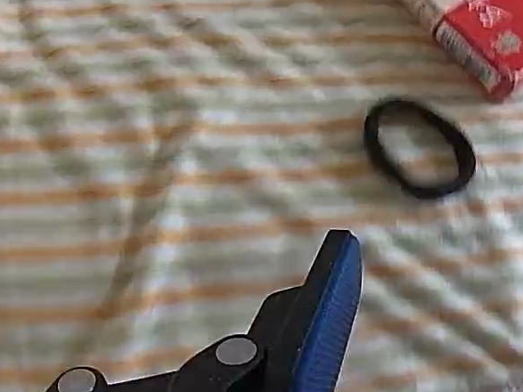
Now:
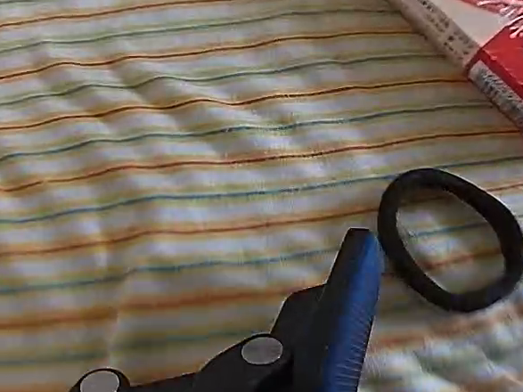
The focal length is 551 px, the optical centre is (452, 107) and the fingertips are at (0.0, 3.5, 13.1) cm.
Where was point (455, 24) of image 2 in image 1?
out of view
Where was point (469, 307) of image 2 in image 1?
[428, 195]
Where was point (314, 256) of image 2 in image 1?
[315, 154]
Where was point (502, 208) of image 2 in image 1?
[459, 133]
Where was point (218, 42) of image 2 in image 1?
out of view
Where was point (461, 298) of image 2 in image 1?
[423, 190]
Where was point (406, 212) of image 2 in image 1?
[385, 128]
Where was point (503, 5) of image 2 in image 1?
out of view
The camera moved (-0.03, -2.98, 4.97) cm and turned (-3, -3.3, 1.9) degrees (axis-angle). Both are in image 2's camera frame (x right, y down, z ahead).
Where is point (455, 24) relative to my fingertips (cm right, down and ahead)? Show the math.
In image 1: out of view, so can't triangulate
Depth by eye: about 15.4 cm
Right of the camera = (x - centre x) * depth / focal length = (455 - 452) * 15.4 / 551 = 0.1 cm
Down from the camera = (y - centre y) * depth / focal length = (24 - 107) * 15.4 / 551 = -2.3 cm
Offset = (right, down, depth) - fingertips = (0.1, -2.3, 15.4) - (0.0, 3.5, 13.1) = (0.1, -5.8, 2.3) cm
Between the fingers? no
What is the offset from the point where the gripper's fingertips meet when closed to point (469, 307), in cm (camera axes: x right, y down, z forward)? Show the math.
In image 1: (428, 195)
Lens distortion: small
Corrected for the turn = (428, 195) rotated by (3, 3.3, -1.9) degrees = (462, 166)
Disparity in y = 166 - 307 = -141 px
Pixels from centre = 166 - 107 = 59 px
Depth = (focal length * move down - pixels from centre * move ahead) / disparity = (551 * (-2.98) - 59 * 4.97) / (-141) = (-1641.98 - 293.23) / (-141) = -1935.21 / (-141) = 13.7 cm
Right of the camera: about 0.4 cm
Down from the camera: about 5.2 cm
Offset = (right, down, depth) - fingertips = (0.4, 5.2, 13.7) - (0.0, 3.5, 13.1) = (0.4, 1.7, 0.6) cm
Between the fingers? no
